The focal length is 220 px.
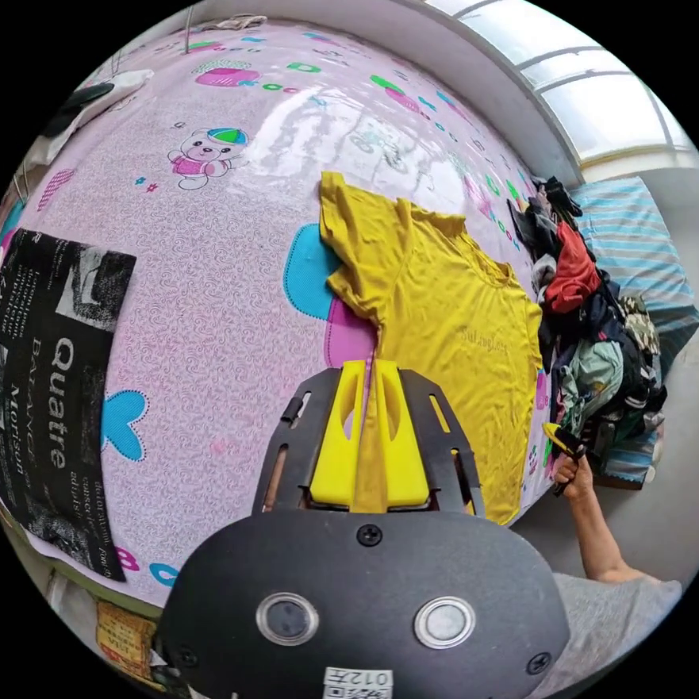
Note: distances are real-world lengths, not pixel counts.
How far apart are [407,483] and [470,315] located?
372mm

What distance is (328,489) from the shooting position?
0.198 feet

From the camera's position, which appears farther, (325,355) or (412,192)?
(412,192)

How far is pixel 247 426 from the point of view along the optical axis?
0.648 ft

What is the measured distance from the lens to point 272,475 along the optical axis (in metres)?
0.07

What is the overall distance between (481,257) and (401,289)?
0.25 meters

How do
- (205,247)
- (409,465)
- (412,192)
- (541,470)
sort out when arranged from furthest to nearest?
(541,470) > (412,192) > (205,247) > (409,465)

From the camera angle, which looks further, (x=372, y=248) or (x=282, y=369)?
(x=372, y=248)

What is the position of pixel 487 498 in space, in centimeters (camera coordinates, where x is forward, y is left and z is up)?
(36.3, -30.4, -32.7)

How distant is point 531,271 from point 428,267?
1.876 ft

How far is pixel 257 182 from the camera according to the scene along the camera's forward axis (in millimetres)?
216

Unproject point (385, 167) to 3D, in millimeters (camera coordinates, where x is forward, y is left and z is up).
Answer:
(311, -56, 318)

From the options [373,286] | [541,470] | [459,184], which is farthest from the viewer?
[541,470]

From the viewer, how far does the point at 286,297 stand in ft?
0.74

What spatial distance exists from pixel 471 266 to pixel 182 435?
0.50 meters

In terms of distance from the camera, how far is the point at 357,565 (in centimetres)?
3.6

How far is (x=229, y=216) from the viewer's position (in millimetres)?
201

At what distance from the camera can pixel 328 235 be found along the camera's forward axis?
0.806ft

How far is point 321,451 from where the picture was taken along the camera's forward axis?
0.07m

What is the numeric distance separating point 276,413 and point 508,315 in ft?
1.68

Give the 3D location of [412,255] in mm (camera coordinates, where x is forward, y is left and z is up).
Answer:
(305, -90, 139)

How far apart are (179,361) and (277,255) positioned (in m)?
0.14

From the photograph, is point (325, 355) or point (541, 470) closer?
point (325, 355)
